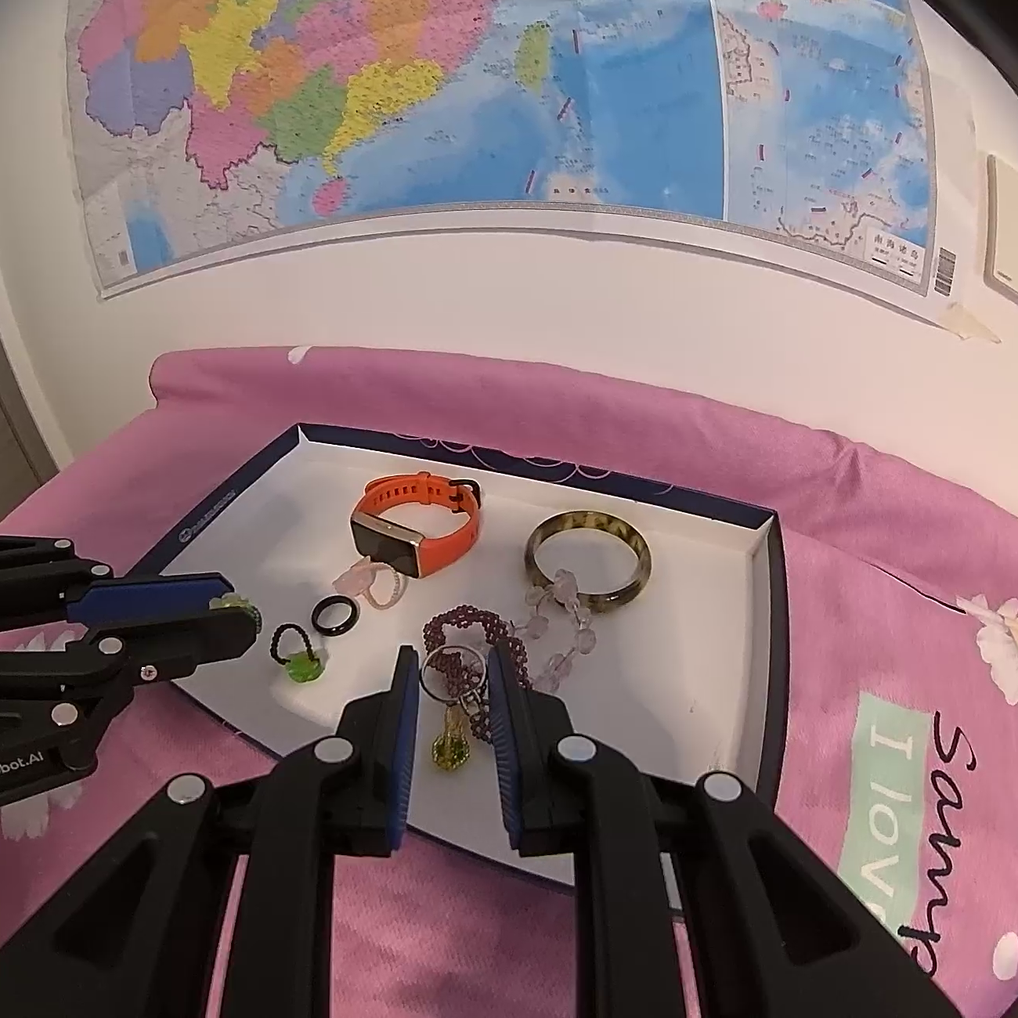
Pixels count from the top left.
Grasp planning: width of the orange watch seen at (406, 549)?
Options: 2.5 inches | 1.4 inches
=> 2.5 inches
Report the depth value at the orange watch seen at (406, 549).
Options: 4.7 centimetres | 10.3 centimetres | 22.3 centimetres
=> 22.3 centimetres
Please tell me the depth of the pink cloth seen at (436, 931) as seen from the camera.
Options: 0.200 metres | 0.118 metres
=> 0.118 metres
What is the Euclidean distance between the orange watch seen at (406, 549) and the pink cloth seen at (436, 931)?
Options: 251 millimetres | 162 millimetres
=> 162 millimetres
